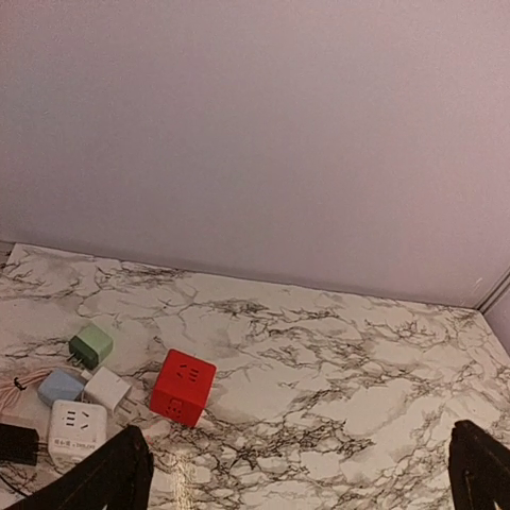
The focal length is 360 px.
<question>Q: lateral offset of the red cube plug at pixel (184, 385) from the end effector's fingertips.</question>
<answer>left: 123 mm</answer>
<question>Is the white plug at pixel (78, 430) to the gripper's left or to its right?</question>
<answer>left</answer>
<question>What's the approach-axis offset to the red cube plug at pixel (184, 385) from the fingertips?</question>
<answer>roughly 212 mm</answer>
